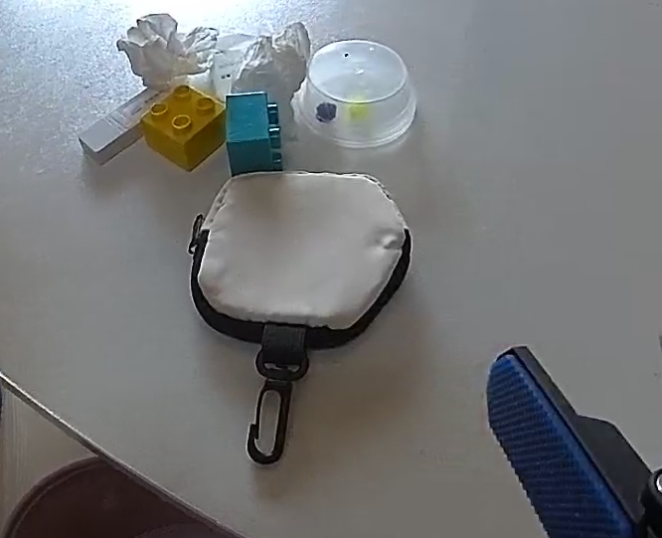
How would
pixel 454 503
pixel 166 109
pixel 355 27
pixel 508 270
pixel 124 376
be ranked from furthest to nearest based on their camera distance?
pixel 355 27 → pixel 166 109 → pixel 508 270 → pixel 124 376 → pixel 454 503

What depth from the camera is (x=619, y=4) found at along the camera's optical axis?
1.199ft

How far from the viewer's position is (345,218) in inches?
9.68

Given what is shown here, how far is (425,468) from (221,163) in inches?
6.63

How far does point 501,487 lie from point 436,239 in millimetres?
110

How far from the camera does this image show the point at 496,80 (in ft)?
1.050

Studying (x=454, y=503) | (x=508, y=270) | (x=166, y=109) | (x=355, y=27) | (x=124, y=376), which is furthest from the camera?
(x=355, y=27)

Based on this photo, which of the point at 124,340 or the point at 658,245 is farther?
the point at 658,245

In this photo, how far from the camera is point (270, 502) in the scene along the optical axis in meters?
0.203

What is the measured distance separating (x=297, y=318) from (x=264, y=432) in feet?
0.143

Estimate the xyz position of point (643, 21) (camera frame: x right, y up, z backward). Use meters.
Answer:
(0.221, 0.159, -0.357)

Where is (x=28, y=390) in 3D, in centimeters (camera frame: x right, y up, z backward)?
(-11.9, -5.2, -22.2)

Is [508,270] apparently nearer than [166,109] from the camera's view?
Yes

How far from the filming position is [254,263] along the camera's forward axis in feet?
0.776

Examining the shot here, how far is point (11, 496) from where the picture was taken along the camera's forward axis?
24.01 inches

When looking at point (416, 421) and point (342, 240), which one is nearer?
point (416, 421)

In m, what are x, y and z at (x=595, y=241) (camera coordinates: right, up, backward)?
(0.122, 0.010, -0.262)

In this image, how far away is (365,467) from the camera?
0.211 metres

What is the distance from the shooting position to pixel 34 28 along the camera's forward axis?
0.356 m

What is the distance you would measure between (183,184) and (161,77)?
0.204 ft

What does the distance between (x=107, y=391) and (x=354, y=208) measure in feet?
0.401

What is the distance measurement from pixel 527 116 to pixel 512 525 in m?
0.203

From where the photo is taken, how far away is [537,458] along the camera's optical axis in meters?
0.098
